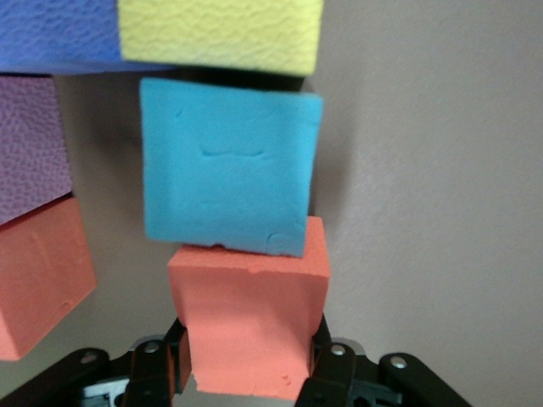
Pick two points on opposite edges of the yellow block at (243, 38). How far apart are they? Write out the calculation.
Physical size: about 5.8 cm
Opposite edges: (120, 38), (318, 38)
Size in the image = 318 - 120 = 198 px
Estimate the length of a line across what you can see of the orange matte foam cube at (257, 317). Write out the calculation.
Physical size: about 5.4 cm
Opposite edges: (188, 334), (323, 303)
Size in the image = sqrt((323 - 188)^2 + (334 - 303)^2) = 139 px
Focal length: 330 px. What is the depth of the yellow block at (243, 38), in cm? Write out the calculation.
Depth = focal length * physical size / size in the image = 330 * 5.8 / 198 = 9.7 cm
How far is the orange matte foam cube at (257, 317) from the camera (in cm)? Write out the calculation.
Depth = focal length * physical size / size in the image = 330 * 5.4 / 139 = 12.8 cm
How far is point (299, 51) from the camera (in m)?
0.096
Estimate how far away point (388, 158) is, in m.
0.168
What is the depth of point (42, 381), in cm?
9.6
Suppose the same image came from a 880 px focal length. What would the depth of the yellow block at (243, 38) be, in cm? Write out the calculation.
Depth = focal length * physical size / size in the image = 880 * 5.8 / 198 = 25.8 cm
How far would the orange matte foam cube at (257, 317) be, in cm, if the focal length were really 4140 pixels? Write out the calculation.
Depth = focal length * physical size / size in the image = 4140 * 5.4 / 139 = 160.8 cm
